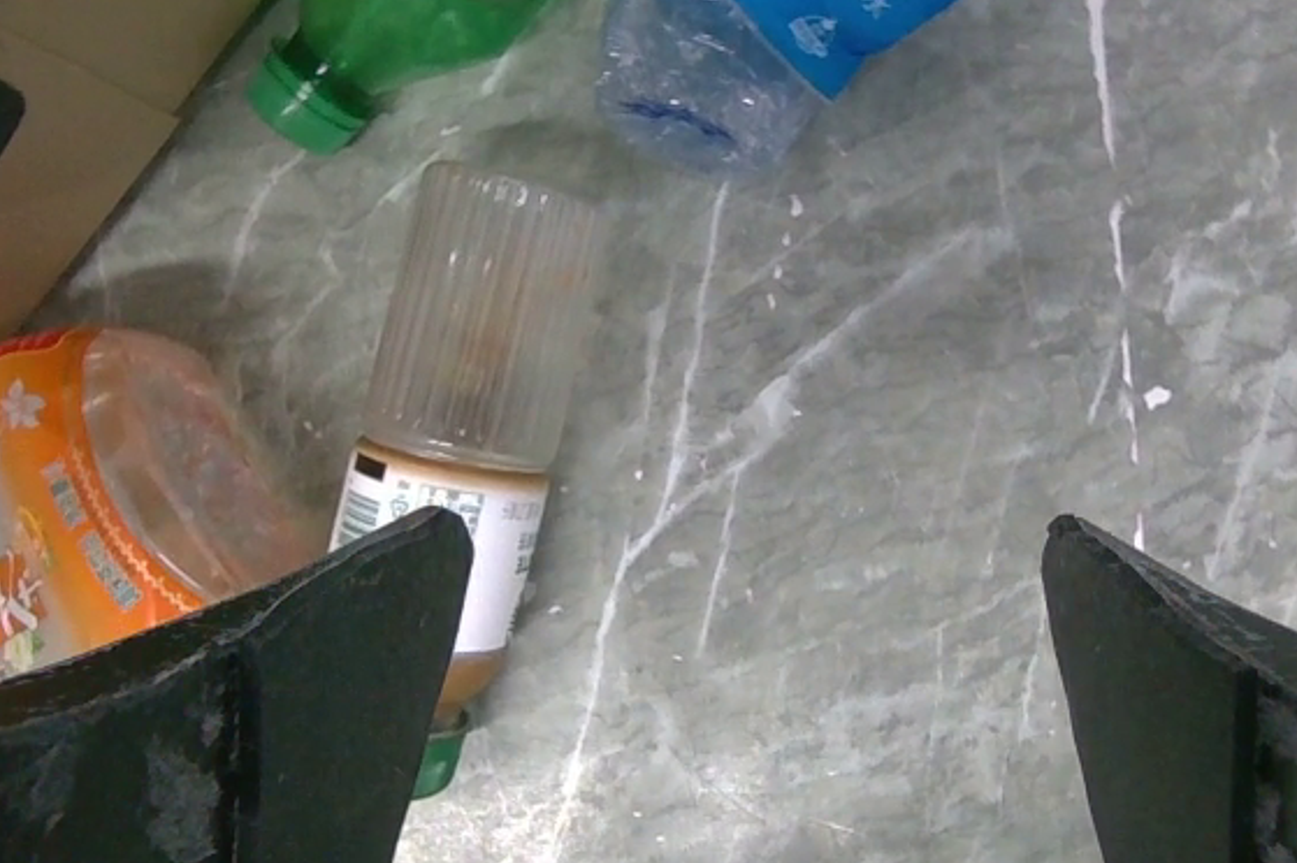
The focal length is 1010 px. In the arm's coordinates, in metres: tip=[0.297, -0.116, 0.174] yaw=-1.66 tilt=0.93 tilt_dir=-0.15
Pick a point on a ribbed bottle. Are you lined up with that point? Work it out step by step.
Ribbed bottle: at (479, 337)
Spot straight below the gripper: (733, 491)
Offset right in the image ≈ -0.069 m
Offset up in the image ≈ 0.042 m
Image right, in the arm's axes = (cos(yaw), sin(yaw)) = (cos(-1.66), sin(-1.66)) = (-0.089, -0.996)
Image up, in the arm's axes = (-sin(yaw), cos(yaw)) = (0.996, -0.089)
Move = offset right × image right + offset up × image up = -0.069 × (-0.089, -0.996) + 0.042 × (0.996, -0.089) = (0.048, 0.065) m
Goal = tip + move = (0.297, -0.116) + (0.048, 0.065) = (0.345, -0.051) m
Distance to move = √(0.048² + 0.065²) = 0.081 m
Lined up (within 0.02 m)? 0.081 ≥ 0.02, so no
